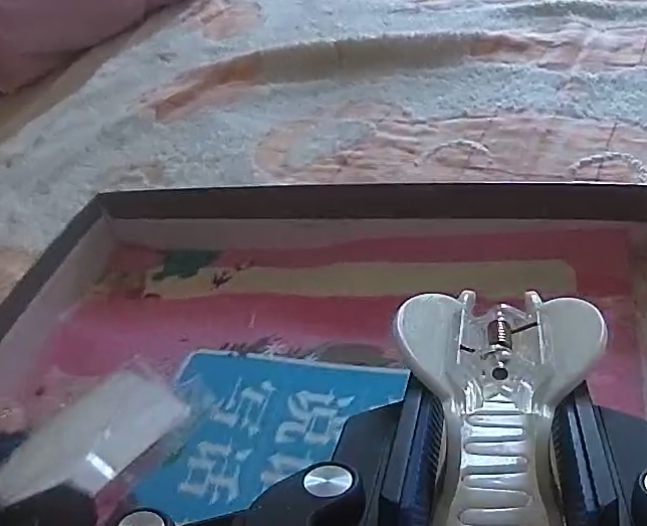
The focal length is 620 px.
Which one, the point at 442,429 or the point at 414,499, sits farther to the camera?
the point at 442,429

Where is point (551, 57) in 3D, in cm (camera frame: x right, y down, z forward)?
(16.3, -15.2, 41.5)

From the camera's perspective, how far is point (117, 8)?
0.725 m

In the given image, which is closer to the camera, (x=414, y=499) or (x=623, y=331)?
(x=414, y=499)

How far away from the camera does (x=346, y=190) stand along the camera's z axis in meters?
0.287

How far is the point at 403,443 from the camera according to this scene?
0.090m

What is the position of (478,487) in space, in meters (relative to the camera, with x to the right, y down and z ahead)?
(0.023, 0.036, 0.092)

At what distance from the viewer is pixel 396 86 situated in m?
0.438

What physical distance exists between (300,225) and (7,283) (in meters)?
0.224

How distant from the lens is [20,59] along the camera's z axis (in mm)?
680

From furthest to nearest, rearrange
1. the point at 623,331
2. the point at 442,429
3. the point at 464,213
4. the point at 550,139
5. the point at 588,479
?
1. the point at 550,139
2. the point at 464,213
3. the point at 623,331
4. the point at 442,429
5. the point at 588,479

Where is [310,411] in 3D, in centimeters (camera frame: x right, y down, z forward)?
(-0.6, 5.6, 23.2)

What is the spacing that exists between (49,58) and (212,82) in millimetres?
325

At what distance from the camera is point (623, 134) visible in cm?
32.6

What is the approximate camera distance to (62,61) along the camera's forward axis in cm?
72.4

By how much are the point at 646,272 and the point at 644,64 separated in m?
0.225

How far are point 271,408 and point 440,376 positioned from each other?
140 millimetres

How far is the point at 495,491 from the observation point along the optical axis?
9.1cm

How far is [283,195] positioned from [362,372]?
0.102 m

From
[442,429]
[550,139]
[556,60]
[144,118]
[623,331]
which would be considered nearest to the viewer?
[442,429]

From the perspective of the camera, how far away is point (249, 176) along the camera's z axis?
1.285 ft

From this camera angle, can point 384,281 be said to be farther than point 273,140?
No

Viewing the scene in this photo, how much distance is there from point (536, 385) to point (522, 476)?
1.8 centimetres
